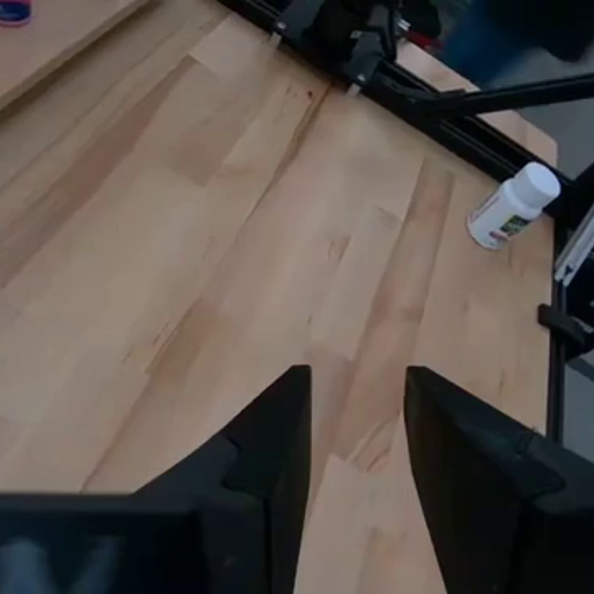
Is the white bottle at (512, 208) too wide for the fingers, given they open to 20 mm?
Yes
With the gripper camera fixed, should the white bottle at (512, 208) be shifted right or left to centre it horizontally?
left
